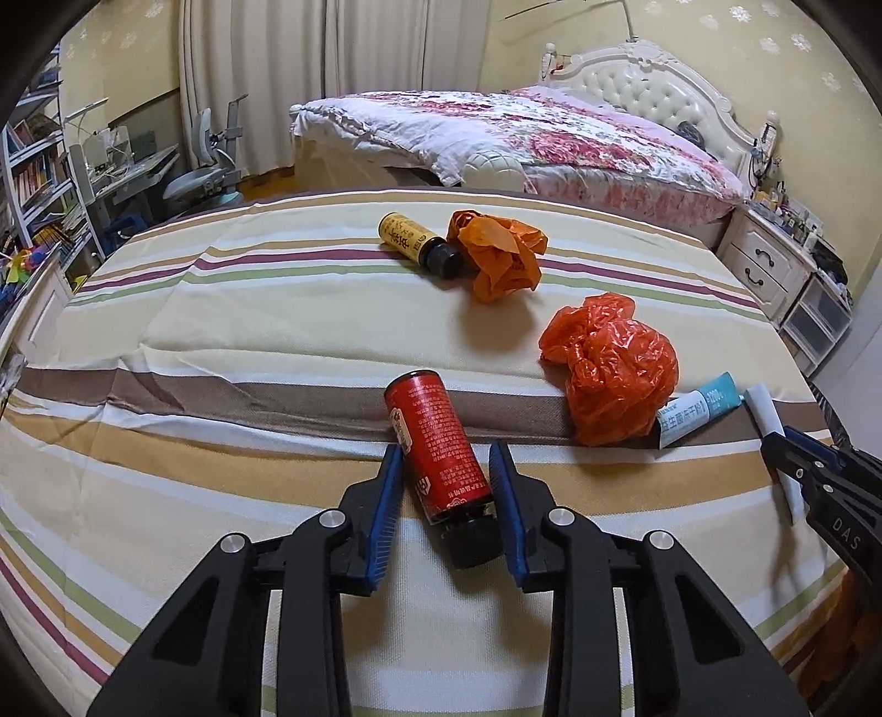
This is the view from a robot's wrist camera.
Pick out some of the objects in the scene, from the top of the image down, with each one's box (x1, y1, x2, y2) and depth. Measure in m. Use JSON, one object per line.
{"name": "bed", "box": [291, 40, 753, 248], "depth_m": 1.194}
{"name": "office chair", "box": [163, 94, 248, 216], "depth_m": 1.347}
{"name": "orange plastic bag", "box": [447, 210, 548, 303], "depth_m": 0.163}
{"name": "red plastic bag", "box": [539, 293, 679, 446], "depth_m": 0.116}
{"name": "teal white tube", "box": [657, 372, 741, 448], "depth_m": 0.136}

